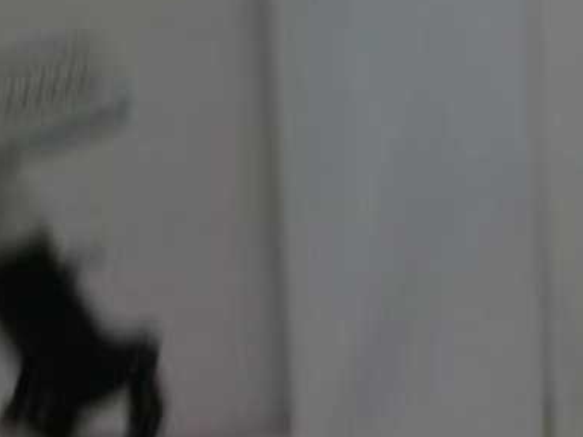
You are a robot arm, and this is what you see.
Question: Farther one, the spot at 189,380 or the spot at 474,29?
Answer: the spot at 189,380

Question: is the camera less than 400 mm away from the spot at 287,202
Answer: no

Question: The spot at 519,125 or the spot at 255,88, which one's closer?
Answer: the spot at 519,125

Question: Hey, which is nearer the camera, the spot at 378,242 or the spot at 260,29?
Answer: the spot at 378,242

